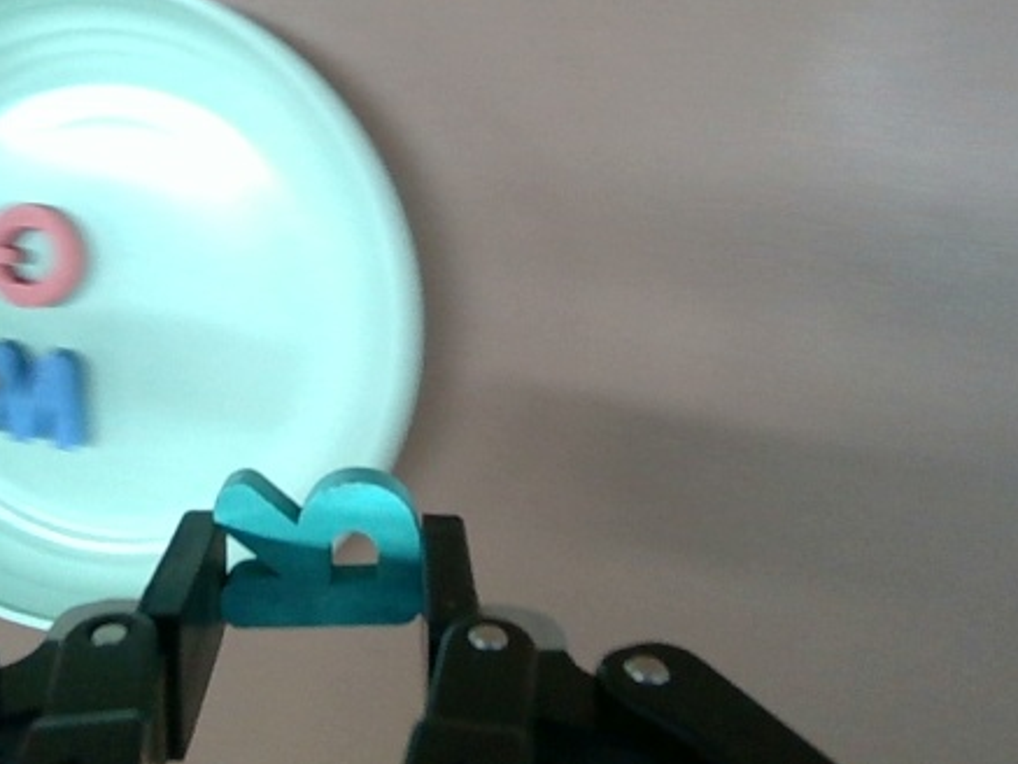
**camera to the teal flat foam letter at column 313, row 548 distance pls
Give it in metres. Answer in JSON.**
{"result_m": 0.146}

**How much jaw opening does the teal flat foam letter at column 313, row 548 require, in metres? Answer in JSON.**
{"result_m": 0.028}

